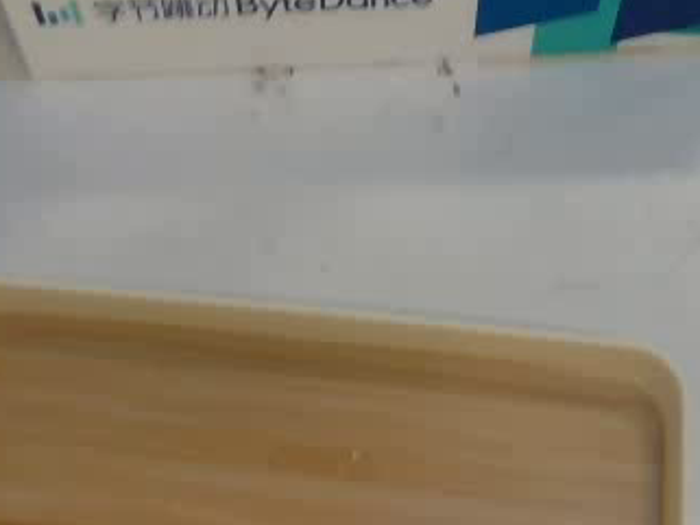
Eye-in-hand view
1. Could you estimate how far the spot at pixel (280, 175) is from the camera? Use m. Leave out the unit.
0.53
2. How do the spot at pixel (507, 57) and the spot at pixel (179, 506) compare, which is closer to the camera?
spot at pixel (179, 506)
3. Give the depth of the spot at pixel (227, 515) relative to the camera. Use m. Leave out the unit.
0.46
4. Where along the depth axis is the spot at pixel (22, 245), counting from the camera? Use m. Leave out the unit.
0.52
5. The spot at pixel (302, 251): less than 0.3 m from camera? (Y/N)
N
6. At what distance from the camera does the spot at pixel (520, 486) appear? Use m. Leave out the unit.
0.46
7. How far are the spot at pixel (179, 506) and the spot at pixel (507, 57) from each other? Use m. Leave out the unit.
0.23
